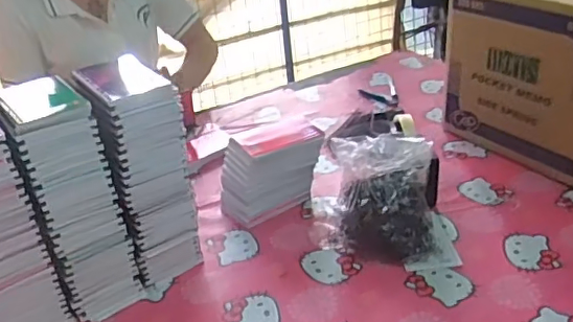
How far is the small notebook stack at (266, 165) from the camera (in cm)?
95.8
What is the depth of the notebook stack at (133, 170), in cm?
82.8
